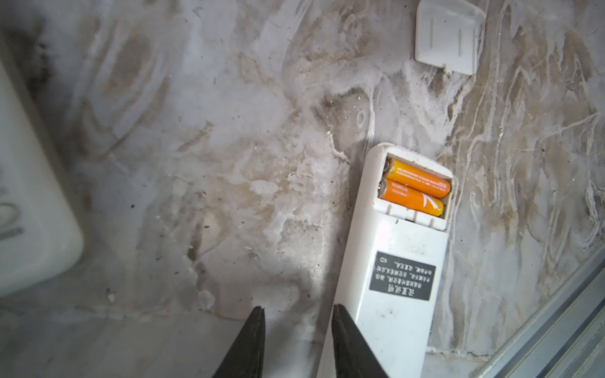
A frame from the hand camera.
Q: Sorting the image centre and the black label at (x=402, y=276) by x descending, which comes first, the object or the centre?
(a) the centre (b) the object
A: b
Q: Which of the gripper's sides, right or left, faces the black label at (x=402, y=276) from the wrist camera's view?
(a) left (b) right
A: b
